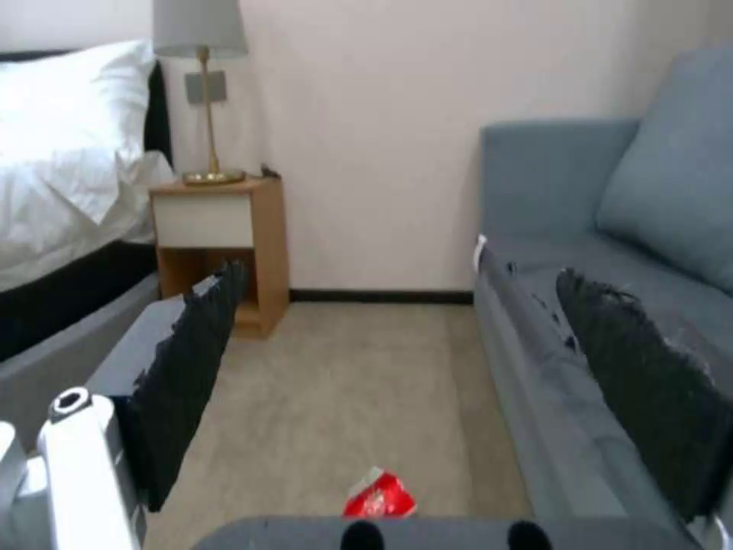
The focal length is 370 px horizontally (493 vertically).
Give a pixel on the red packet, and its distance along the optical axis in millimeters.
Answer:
(380, 499), 733 millimeters

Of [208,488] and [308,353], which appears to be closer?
[208,488]

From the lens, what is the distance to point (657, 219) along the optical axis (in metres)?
0.964

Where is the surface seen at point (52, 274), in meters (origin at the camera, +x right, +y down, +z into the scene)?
(-0.866, -0.003, 1.009)

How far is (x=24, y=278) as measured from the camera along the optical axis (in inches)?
36.64

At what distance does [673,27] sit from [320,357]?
5.023 feet

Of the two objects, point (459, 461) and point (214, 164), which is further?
point (214, 164)

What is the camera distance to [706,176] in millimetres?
850

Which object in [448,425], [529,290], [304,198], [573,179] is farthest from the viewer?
[304,198]

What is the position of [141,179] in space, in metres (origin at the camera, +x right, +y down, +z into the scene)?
(-0.865, -0.276, 1.410)

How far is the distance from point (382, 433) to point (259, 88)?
119.1cm

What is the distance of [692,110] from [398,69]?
3.066 feet

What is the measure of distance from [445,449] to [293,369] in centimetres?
55.3

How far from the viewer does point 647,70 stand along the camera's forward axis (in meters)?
1.352

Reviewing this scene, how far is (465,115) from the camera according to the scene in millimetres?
1471

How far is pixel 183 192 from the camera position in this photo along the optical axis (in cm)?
131.1

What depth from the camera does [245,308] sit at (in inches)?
57.90

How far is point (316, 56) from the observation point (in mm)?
1505
